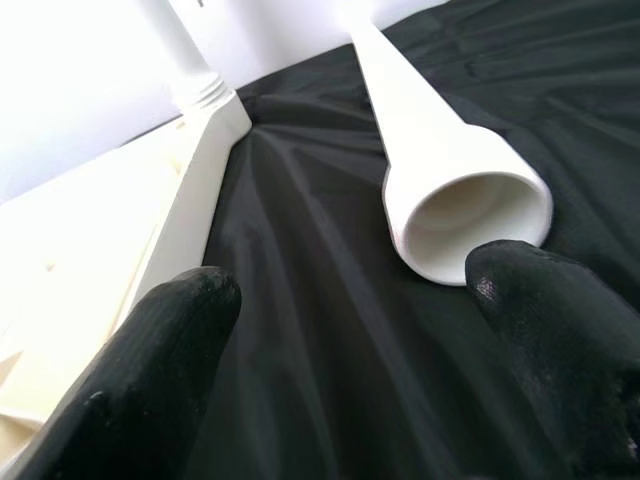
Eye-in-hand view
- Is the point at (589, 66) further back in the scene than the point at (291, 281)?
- Yes.
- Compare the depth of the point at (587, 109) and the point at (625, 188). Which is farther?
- The point at (587, 109).
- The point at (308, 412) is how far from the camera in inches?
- Approximately 5.7in.
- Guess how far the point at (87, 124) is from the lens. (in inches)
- Approximately 21.0in.
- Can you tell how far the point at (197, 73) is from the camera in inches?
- Approximately 14.1in.
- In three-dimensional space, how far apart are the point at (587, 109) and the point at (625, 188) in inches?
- Approximately 3.1in.
